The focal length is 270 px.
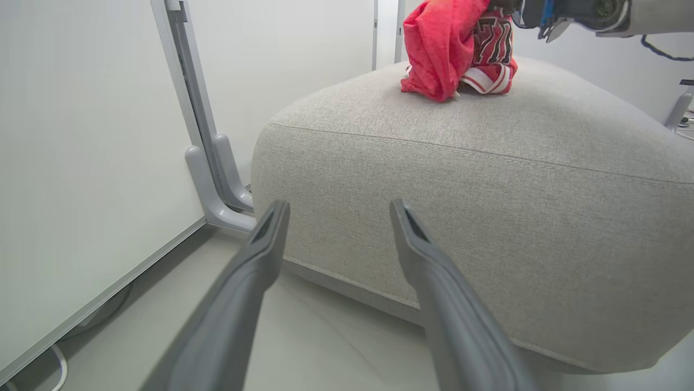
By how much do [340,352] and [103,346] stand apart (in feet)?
1.336

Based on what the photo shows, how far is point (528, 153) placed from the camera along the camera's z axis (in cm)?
25.2

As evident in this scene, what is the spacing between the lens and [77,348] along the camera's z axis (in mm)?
423

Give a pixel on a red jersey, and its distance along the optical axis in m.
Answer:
(491,49), 0.320 m

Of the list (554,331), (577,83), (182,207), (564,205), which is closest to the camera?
(564,205)

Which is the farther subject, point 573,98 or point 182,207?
point 182,207

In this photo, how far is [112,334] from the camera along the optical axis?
1.472 feet

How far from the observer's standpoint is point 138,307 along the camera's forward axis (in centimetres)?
49.7

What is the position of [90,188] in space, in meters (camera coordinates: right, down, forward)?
(-0.400, 0.004, 0.395)

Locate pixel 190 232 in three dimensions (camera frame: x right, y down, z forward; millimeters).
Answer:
(-354, 104, 589)

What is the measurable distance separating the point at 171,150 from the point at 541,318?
2.100 feet

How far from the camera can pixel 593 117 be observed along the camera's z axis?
0.277 meters

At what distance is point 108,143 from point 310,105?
33.2 cm

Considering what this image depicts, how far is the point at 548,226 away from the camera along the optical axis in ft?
0.797

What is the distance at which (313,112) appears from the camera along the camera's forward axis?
37.2 centimetres

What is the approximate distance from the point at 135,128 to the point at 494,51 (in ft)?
1.842

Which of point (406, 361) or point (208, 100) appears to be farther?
point (208, 100)

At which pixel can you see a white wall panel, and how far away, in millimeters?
(81, 135), 372 millimeters

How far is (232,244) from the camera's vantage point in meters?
0.650
